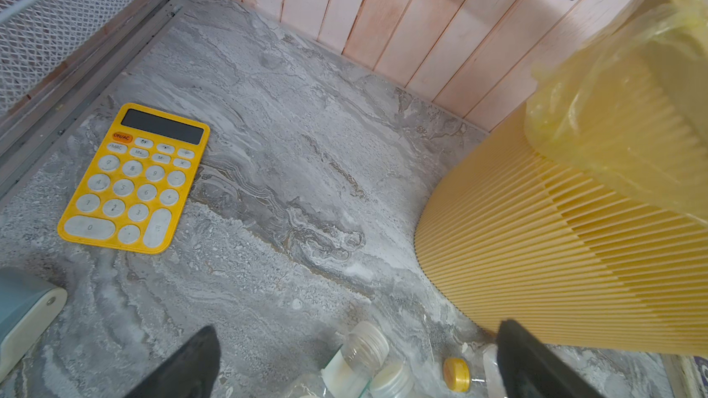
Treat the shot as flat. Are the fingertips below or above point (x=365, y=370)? above
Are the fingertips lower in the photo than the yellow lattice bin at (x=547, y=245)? yes
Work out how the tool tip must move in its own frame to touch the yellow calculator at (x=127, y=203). left 0.215 m; down 0.052 m; forward 0.169 m
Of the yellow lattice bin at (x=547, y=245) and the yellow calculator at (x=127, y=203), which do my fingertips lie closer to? yellow lattice bin
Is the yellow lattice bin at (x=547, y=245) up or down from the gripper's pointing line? down
